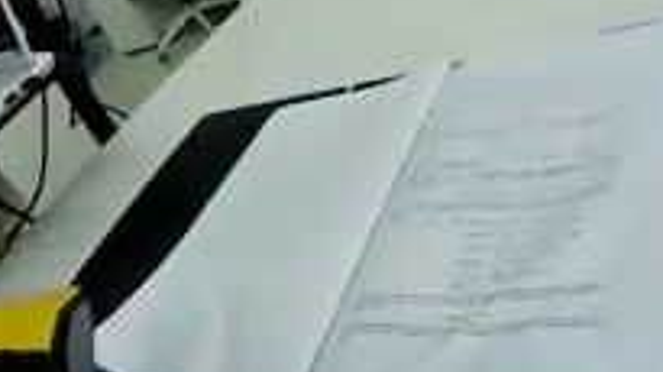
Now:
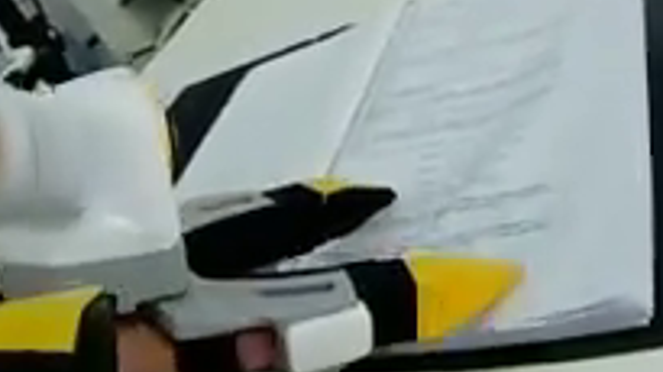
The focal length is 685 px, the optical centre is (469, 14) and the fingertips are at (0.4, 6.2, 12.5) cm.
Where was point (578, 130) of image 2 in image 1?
[634, 231]
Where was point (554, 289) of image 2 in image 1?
out of view
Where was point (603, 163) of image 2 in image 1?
[657, 266]
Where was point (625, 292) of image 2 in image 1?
out of view
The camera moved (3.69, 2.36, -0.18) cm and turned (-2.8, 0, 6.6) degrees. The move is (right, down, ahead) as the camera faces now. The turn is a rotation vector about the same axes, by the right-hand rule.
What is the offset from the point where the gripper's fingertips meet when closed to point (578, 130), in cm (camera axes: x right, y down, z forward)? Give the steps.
Same point in image 1: (634, 231)
Lens distortion: too large to triangulate
Depth by eye: about 31.2 cm
Right of the camera: about 5.1 cm
Down from the camera: about 5.4 cm
Offset = (right, down, depth) - fingertips = (5.1, 5.4, 31.2) - (0.4, 6.2, 12.5) = (4.7, -0.8, 18.7) cm
Would closing now pinch that exact spot? no
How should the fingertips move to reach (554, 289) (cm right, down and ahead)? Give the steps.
Same point in image 1: out of view, so can't triangulate
Depth by eye: about 24.1 cm
Right of the camera: about 3.2 cm
Down from the camera: about 10.3 cm
Offset = (right, down, depth) - fingertips = (3.2, 10.3, 24.1) - (0.4, 6.2, 12.5) = (2.8, 4.1, 11.6) cm
Would closing now pinch that exact spot? no
